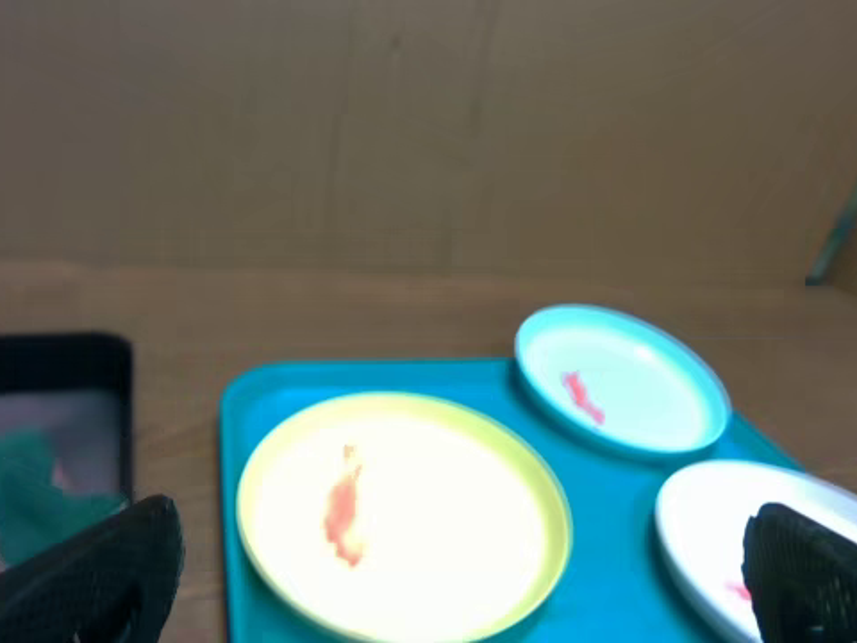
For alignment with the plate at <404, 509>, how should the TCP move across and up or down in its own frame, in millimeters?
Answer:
35 millimeters left; 177 millimeters down.
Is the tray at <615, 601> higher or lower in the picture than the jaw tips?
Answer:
Lower.
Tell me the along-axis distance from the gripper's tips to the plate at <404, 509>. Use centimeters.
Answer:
About 18.7 centimeters.
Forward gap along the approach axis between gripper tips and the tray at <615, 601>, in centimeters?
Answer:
About 14.6 centimeters.
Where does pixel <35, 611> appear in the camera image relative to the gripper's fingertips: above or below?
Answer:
Below.
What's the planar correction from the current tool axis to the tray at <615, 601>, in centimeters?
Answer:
8.3 centimeters right; 20.3 centimeters down.
